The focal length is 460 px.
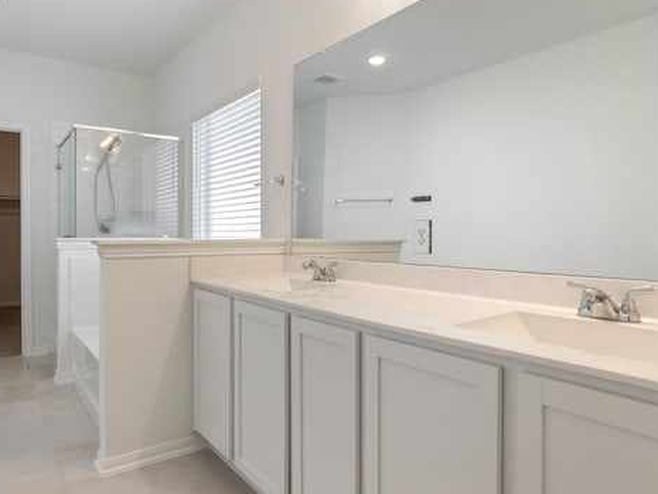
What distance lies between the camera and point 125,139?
3681 mm

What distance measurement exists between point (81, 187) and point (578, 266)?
355cm

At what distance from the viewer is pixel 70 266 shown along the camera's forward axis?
127 inches

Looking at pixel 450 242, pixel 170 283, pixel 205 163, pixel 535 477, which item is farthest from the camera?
pixel 205 163

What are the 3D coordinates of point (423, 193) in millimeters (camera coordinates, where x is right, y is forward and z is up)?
(371, 1787, 211)

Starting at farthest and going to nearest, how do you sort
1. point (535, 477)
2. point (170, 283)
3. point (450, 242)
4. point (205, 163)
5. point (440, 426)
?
1. point (205, 163)
2. point (170, 283)
3. point (450, 242)
4. point (440, 426)
5. point (535, 477)

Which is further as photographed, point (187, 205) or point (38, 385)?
point (187, 205)

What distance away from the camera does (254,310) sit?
169 cm

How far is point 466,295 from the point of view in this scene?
1.59 m

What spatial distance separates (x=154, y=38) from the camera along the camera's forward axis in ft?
11.8

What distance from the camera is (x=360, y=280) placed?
2.08 m

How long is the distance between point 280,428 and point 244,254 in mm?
1011

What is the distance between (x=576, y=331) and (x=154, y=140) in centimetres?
354

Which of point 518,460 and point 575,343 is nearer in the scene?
point 518,460

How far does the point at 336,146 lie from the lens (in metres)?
2.17

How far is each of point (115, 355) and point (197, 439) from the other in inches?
23.2

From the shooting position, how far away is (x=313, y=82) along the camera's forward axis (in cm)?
229

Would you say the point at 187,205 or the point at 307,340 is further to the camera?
the point at 187,205

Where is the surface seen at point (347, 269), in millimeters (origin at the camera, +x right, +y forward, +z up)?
(86, 2151, -106)

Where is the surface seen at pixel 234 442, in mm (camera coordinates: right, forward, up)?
(-378, 1828, -777)

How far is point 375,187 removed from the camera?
6.49 feet

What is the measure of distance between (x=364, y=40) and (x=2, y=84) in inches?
136

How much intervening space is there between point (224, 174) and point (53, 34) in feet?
5.86
